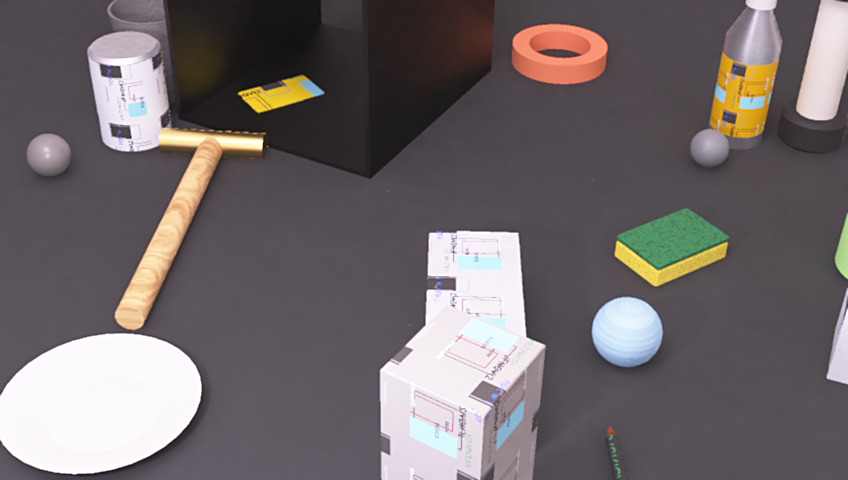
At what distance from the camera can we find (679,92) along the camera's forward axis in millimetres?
1318

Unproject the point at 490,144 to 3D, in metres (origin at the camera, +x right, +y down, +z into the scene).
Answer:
(0.072, -0.104, 1.214)

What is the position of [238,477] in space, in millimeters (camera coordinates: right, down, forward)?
(-136, 174, 817)

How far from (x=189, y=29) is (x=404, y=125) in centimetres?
25.9

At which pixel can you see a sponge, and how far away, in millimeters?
(671, 246), 1019 millimeters

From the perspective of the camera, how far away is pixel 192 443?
845 mm

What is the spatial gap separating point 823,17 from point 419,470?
2.441 feet

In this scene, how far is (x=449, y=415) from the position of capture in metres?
0.596

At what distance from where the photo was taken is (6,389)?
0.864 metres

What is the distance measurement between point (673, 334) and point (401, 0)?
1.381 ft

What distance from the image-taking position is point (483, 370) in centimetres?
61.0

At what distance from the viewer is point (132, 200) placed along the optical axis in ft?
3.657

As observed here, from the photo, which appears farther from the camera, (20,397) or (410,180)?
(410,180)

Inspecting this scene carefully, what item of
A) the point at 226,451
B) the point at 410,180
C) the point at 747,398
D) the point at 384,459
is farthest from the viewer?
the point at 410,180

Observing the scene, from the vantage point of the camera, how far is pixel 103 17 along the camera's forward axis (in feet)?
4.818

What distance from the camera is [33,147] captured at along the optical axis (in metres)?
1.123

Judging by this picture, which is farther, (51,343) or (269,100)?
(269,100)

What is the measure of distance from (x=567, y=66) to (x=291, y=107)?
0.330m
